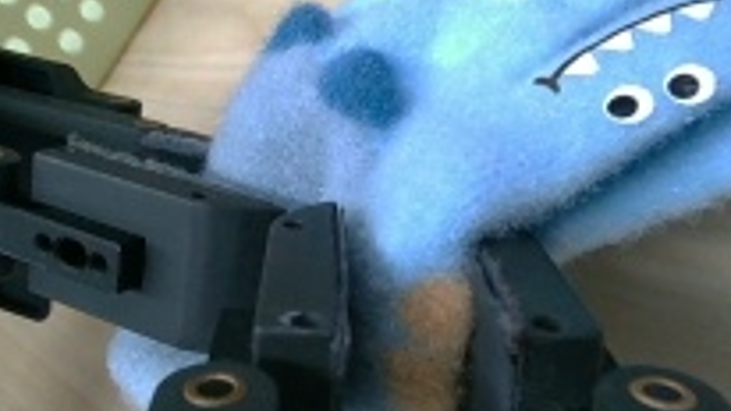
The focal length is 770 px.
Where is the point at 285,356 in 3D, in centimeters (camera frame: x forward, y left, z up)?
(7.0, 0.7, -1.4)

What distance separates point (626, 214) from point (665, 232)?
0.066 meters

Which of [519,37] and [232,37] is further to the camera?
[232,37]

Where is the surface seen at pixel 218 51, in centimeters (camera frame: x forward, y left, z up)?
(27.3, 5.3, 5.5)

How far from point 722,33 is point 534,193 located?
26mm

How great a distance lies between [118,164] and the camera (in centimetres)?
11.6

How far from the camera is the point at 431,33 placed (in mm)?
126

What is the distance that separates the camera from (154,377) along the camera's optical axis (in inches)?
5.03

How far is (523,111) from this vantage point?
0.307ft

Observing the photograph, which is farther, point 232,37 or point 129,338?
point 232,37

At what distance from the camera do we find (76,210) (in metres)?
0.116

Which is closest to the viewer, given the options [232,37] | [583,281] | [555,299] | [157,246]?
[555,299]

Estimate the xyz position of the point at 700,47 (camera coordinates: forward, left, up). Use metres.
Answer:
(0.087, -0.036, 0.017)

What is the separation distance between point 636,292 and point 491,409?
0.082 meters

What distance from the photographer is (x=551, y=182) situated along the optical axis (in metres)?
0.091

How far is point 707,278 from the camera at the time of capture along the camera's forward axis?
145mm

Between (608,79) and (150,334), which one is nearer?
(608,79)

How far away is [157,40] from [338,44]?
19.5cm

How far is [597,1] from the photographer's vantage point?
3.79 inches

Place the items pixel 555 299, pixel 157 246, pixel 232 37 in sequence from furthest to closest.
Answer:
1. pixel 232 37
2. pixel 157 246
3. pixel 555 299

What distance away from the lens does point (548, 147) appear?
0.298ft

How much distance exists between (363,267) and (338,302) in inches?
0.86

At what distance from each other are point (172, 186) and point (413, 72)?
0.042m
